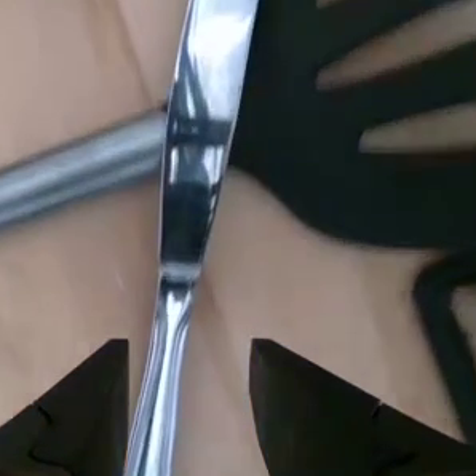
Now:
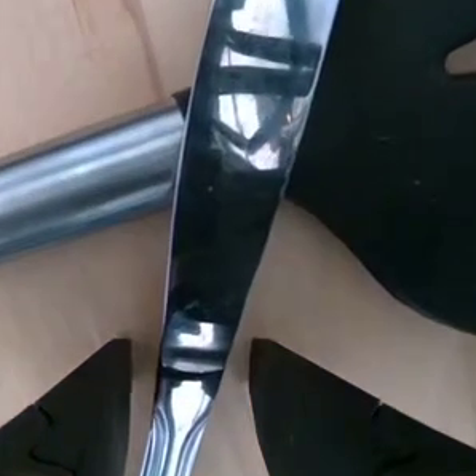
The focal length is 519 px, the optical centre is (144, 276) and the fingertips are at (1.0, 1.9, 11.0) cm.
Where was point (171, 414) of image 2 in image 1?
[166, 310]
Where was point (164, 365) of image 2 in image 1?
[161, 276]
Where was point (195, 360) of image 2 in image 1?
[181, 271]
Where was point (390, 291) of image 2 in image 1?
[308, 223]
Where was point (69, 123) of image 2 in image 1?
[94, 125]
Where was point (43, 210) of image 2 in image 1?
[84, 176]
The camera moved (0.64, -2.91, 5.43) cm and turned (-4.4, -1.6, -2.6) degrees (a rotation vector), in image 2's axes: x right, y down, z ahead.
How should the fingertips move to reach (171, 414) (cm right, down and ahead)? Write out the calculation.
Match in image 1: (166, 310)
Lens distortion: small
Without the rotation = (166, 310) rotated by (4.4, 1.6, 2.6) degrees = (180, 271)
Shift in y = 271 - 414 = -143 px
Pixels from centre = 271 - 276 = -5 px
Depth = (focal length * move down - pixels from centre * move ahead) / shift = (519 * (-2.91) - (-5) * 5.43) / (-143) = (-1510.29 - (-27.15)) / (-143) = -1483.14 / (-143) = 10.4 cm
Right of the camera = (x - centre x) * depth / focal length = (171 - 144) * 10.4 / 519 = 0.5 cm
Down from the camera = (y - centre y) * depth / focal length = (414 - 276) * 10.4 / 519 = 2.8 cm
From the fingertips = (right, down, depth) - fingertips = (0.5, 2.8, 10.4) - (1.0, 1.9, 11.0) = (-0.5, 0.9, -0.6) cm
Between the fingers? yes
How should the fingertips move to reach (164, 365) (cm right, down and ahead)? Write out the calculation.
Match in image 1: (161, 276)
Lens distortion: small
Without the rotation = (161, 276) rotated by (4.4, 1.6, 2.6) degrees = (176, 237)
Shift in y = 237 - 365 = -128 px
Pixels from centre = 237 - 276 = -39 px
Depth = (focal length * move down - pixels from centre * move ahead) / shift = (519 * (-2.91) - (-39) * 5.43) / (-128) = (-1510.29 - (-211.77)) / (-128) = -1298.52 / (-128) = 10.1 cm
Right of the camera = (x - centre x) * depth / focal length = (164 - 144) * 10.1 / 519 = 0.4 cm
Down from the camera = (y - centre y) * depth / focal length = (365 - 276) * 10.1 / 519 = 1.7 cm
From the fingertips = (right, down, depth) - fingertips = (0.4, 1.7, 10.1) - (1.0, 1.9, 11.0) = (-0.6, -0.2, -0.9) cm
Between the fingers? yes
